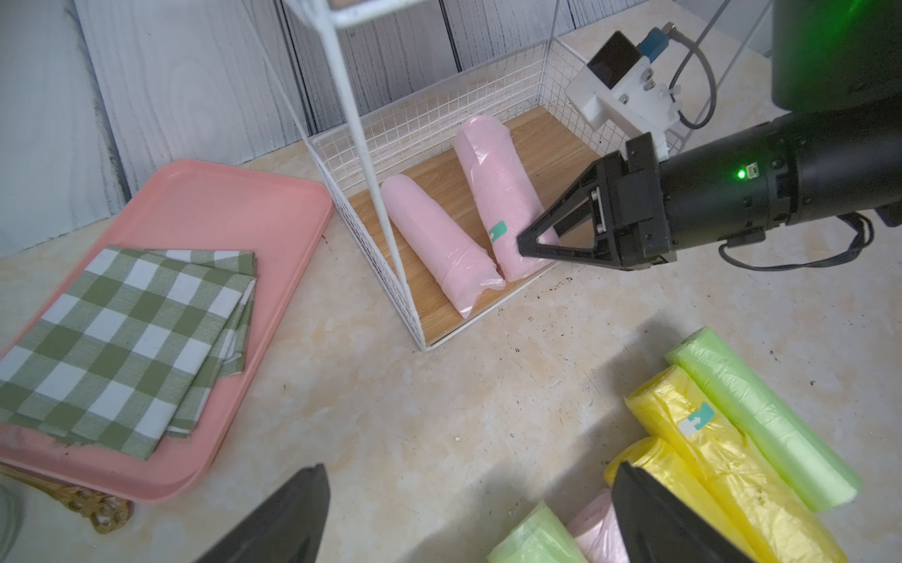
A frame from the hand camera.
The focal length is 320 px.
To spot the green roll at 806,462 near the end of an edge-to-edge sweep of the photo, should the sweep begin at the right or left edge?
A) left
B) right
Answer: A
Someone named the side of the pale pink roll at 458,262 that the green roll at 806,462 is on and got it right. Which side did they name, left or right?
A) right
B) left
Answer: A
